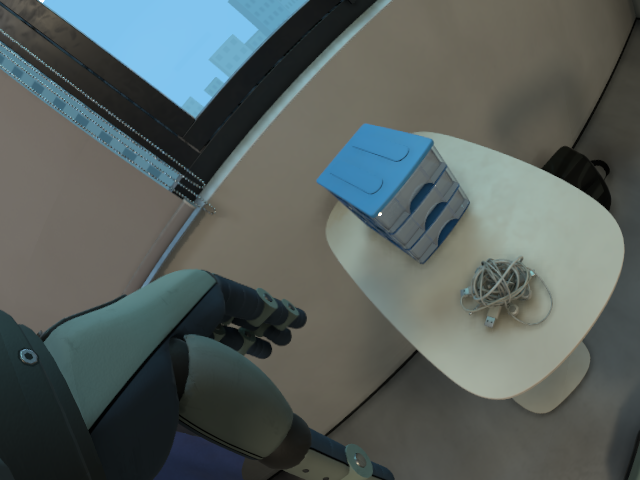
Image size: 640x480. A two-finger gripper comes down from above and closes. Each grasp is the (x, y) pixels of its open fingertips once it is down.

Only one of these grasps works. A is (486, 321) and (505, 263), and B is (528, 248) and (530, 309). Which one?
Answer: A

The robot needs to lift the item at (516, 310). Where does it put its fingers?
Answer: [[474, 272], [521, 304]]

